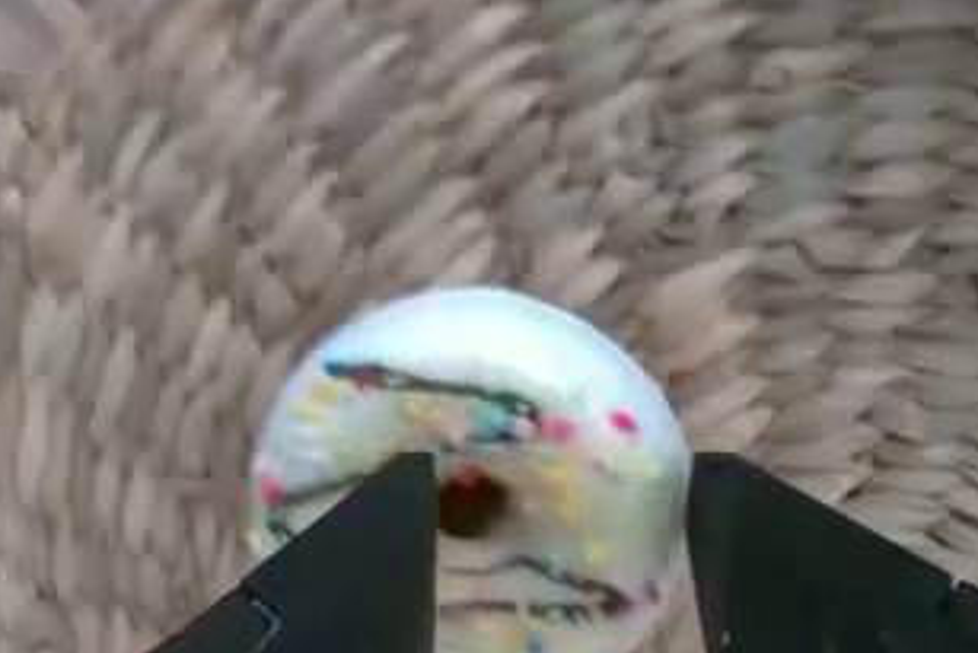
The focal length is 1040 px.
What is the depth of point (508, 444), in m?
0.106
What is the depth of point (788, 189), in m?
0.117
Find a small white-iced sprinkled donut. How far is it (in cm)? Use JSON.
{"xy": [476, 431], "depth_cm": 10.6}
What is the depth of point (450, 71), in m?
0.118
